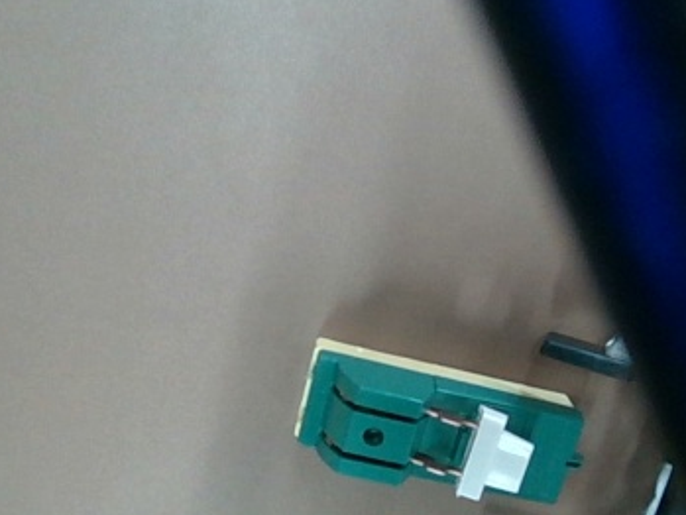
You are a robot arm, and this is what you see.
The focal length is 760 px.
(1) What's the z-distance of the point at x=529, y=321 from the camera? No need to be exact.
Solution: 342 mm.
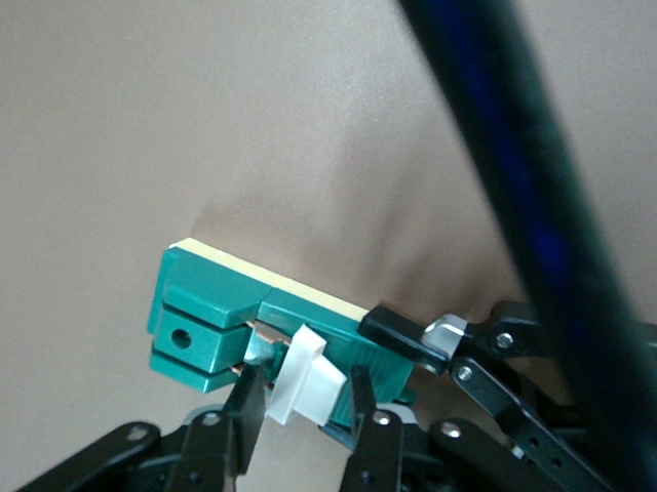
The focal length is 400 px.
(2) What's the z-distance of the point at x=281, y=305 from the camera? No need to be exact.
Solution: 163 mm.
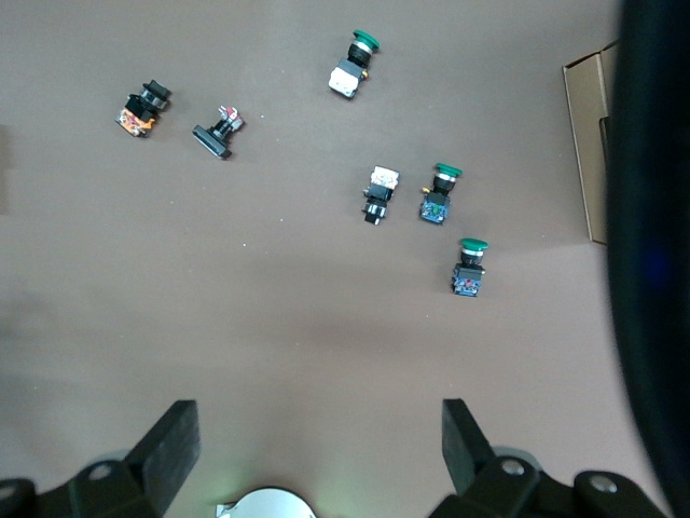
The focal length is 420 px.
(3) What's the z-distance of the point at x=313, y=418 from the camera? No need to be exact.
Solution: 667 mm.
